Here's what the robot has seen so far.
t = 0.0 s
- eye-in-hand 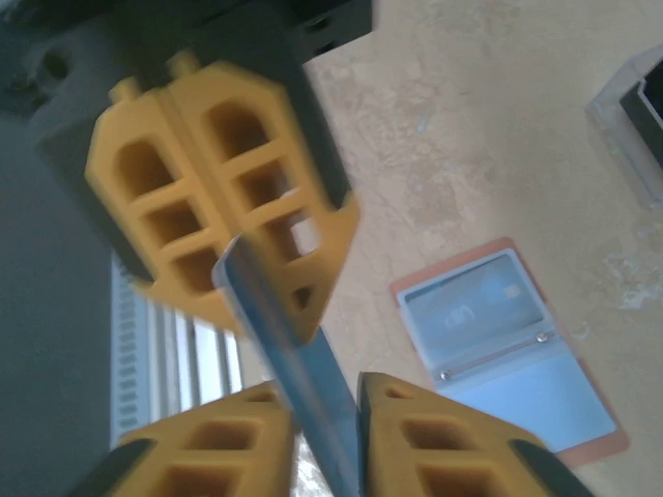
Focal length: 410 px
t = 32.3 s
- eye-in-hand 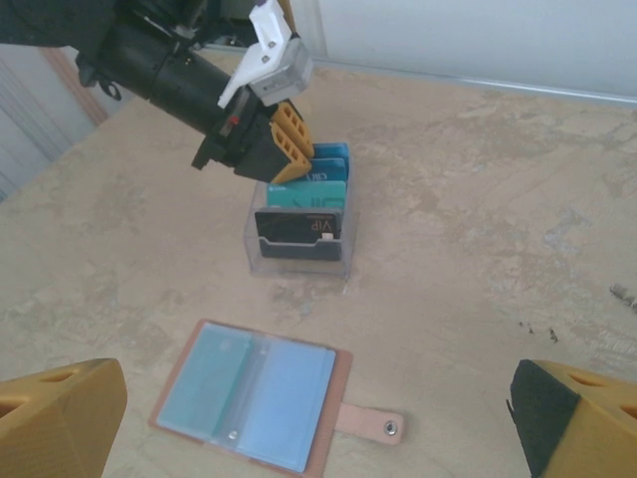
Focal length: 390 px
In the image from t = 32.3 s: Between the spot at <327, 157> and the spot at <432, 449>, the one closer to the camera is the spot at <432, 449>.
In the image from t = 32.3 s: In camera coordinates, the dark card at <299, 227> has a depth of 395mm.
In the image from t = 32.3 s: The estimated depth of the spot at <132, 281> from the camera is 451mm.
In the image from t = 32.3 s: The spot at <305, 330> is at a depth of 371mm.
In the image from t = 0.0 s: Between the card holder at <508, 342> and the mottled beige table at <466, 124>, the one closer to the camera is the card holder.
